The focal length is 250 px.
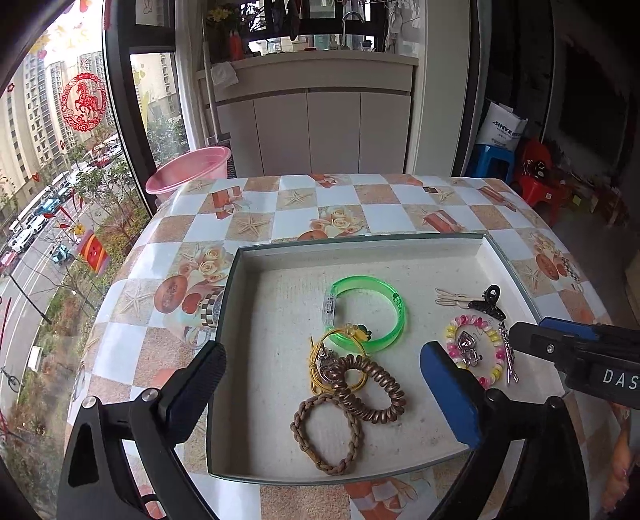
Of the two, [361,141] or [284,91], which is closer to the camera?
[284,91]

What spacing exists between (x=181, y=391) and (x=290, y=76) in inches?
54.80

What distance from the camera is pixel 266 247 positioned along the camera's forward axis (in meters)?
0.248

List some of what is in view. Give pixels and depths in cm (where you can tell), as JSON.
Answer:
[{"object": "green bangle", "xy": [367, 312]}, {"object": "checked tablecloth", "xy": [255, 224], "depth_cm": 33.0}, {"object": "bead bracelet", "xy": [476, 353]}, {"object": "coiled tie", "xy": [372, 390]}, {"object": "yellow cord", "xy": [316, 359]}, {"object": "slim clip", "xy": [508, 353]}]

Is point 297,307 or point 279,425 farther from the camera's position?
point 297,307

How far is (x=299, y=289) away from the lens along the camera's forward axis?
24.8 cm

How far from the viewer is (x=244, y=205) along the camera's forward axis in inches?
14.25

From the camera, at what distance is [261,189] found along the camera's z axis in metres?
0.403

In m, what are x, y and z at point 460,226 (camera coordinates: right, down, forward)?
(0.205, -0.070, 0.322)

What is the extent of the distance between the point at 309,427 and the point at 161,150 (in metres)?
1.395

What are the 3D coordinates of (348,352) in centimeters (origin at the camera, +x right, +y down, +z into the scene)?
(2.1, 6.5, 19.5)

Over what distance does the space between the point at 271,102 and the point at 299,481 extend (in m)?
1.448

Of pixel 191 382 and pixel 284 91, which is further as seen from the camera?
pixel 284 91

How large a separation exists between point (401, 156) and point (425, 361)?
153.1cm

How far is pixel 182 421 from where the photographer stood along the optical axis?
0.065m

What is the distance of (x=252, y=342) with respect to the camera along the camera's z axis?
0.685ft

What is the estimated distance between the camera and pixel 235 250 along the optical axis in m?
0.291

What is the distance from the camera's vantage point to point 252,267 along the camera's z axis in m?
0.257
